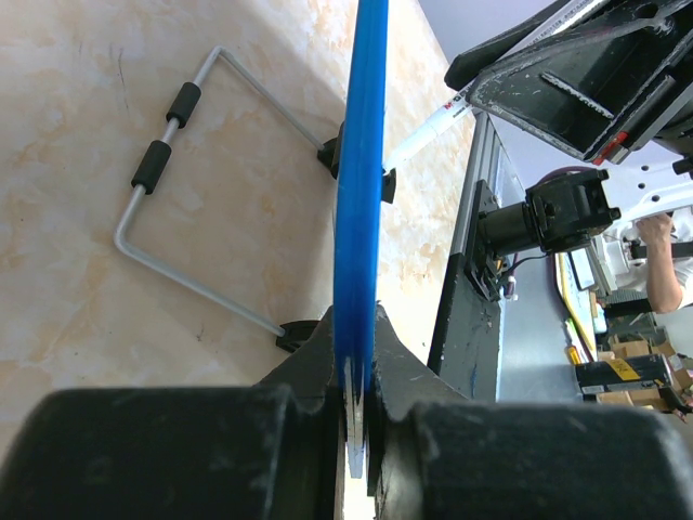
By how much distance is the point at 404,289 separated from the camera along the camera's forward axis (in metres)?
0.38

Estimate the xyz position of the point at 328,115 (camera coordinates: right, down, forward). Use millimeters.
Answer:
(-19, -119, 346)

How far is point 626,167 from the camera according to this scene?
18.39 inches

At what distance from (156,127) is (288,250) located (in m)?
0.10

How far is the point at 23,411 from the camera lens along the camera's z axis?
0.474 feet

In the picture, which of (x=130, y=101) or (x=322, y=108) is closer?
(x=130, y=101)

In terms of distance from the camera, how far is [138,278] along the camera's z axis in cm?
18.8

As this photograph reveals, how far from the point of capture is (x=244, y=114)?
0.27 m

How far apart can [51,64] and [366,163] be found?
190 mm

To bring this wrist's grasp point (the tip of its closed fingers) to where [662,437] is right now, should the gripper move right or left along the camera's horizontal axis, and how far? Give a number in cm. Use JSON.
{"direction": "right", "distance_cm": 2.3}

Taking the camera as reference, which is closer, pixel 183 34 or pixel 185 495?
pixel 185 495

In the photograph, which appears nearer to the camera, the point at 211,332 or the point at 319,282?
the point at 211,332

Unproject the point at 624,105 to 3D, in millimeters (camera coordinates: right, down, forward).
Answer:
(131, -75, 201)

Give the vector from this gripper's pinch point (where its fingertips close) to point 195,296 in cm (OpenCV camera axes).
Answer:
(-7.9, -0.2, 6.0)

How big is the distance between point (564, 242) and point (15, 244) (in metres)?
0.50

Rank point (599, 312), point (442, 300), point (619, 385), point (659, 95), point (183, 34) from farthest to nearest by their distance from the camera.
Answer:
point (599, 312)
point (619, 385)
point (442, 300)
point (183, 34)
point (659, 95)

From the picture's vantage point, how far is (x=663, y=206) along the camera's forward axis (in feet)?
1.47

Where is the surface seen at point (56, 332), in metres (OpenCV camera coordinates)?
(-0.111, 0.027, 0.158)

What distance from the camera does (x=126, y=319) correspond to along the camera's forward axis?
179mm

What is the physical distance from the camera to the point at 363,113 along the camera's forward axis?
62 mm

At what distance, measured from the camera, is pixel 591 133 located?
213mm

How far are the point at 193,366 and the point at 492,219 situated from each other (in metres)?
0.44

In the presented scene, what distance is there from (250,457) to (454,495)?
15 mm

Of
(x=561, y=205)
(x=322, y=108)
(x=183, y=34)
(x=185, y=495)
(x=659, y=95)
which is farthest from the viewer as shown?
(x=561, y=205)

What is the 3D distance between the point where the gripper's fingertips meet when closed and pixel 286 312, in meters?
0.12

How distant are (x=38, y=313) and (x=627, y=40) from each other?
0.27 m

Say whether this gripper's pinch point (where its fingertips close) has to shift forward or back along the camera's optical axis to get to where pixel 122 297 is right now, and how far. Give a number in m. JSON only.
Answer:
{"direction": "forward", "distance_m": 0.031}
